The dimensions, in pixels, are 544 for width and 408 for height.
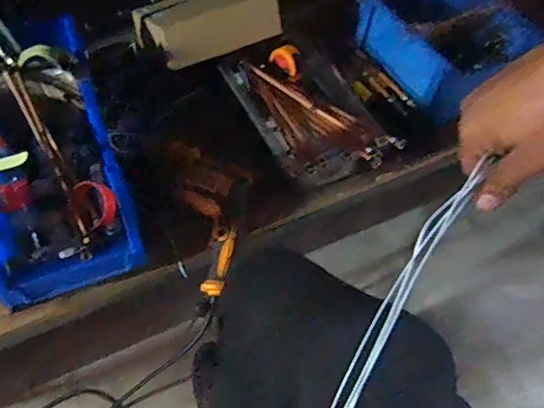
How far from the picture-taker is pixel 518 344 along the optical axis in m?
0.963

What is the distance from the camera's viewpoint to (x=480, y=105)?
37.4 cm

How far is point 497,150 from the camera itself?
37.8 centimetres

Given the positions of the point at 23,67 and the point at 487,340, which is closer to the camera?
the point at 23,67

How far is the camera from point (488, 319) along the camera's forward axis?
3.210ft

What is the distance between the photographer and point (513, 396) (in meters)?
0.911

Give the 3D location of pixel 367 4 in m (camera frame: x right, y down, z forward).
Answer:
(0.165, -0.364, 0.920)

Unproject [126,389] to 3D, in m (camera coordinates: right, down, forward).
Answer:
(-0.259, 0.327, 0.797)

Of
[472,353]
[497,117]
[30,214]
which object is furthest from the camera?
[472,353]

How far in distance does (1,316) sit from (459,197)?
0.625m

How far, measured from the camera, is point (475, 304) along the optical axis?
0.988 meters

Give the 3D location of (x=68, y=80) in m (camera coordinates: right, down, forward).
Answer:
(-0.311, -0.188, 0.684)

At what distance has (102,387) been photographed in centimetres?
79.2

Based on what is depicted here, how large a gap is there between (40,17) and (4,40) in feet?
1.181

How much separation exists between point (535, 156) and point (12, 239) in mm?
590

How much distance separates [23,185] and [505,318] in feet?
2.946

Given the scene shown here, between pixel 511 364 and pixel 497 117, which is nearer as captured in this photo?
pixel 497 117

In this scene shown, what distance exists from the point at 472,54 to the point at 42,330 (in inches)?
36.08

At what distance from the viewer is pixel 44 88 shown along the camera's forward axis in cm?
70.9

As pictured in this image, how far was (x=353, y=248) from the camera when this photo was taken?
1080 millimetres

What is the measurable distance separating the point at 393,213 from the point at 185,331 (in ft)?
1.736

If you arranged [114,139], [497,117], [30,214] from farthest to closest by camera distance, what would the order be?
[114,139], [30,214], [497,117]
